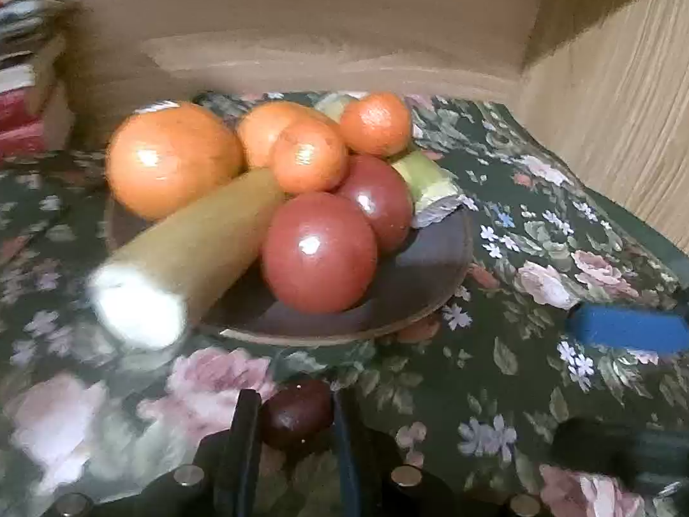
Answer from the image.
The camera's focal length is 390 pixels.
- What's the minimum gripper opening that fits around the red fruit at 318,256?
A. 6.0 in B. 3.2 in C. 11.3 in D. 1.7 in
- D
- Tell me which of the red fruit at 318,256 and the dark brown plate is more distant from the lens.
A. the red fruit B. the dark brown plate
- B
